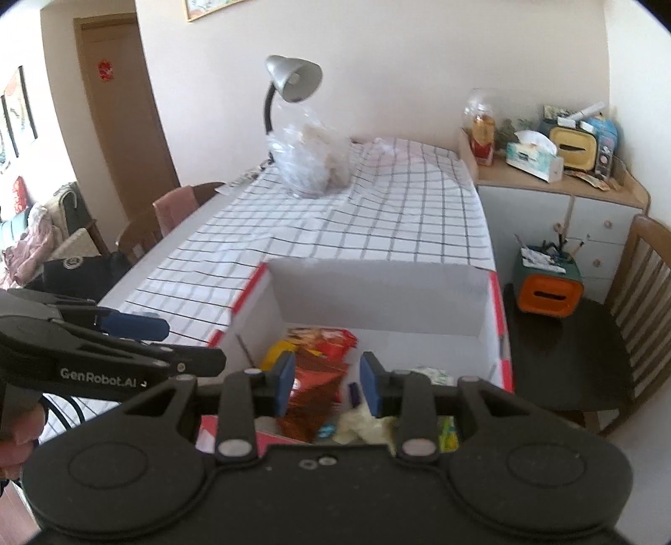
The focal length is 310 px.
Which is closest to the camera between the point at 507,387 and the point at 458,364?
point at 507,387
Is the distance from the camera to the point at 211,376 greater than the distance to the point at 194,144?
No.
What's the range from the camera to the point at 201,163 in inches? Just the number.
50.6
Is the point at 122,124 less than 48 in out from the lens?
No.
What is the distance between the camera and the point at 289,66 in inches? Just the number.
27.5
